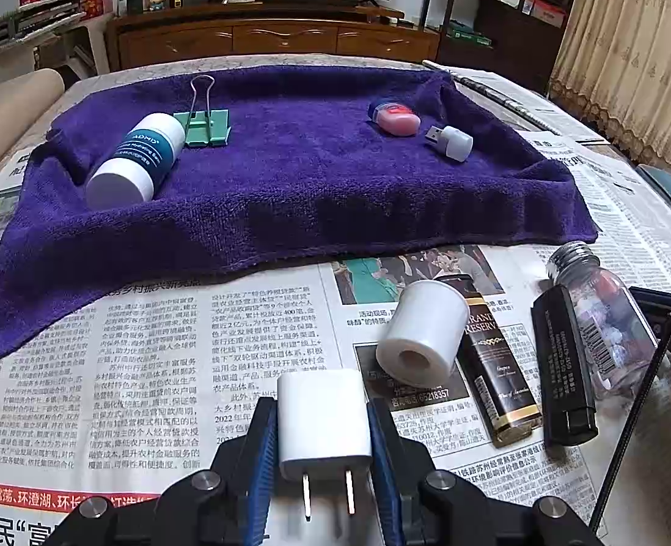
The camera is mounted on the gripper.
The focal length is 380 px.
Guess how far the white charger located at (323, 421) is from the lens. Give it in metres. Answer: 0.099
Work out which of the purple towel located at (302, 194) and the point at (79, 141) is closer to the camera. Answer: purple towel located at (302, 194)
Verify: the point at (464, 338) has smaller depth from the camera than the point at (40, 526). Yes or no? Answer: No.
How far is the point at (630, 297) from me, looking through this camera, in metres? Answer: 0.143
Please tell me the depth of the point at (617, 407) as seen from the camera. Give it in metres. Answer: 0.139
Say which is nearer to the lens: the point at (374, 220) or the point at (555, 370). Answer: point at (555, 370)
Compute the norm of the vector from the purple towel located at (302, 194) to the point at (374, 220). Give it in metres. Answer: 0.037
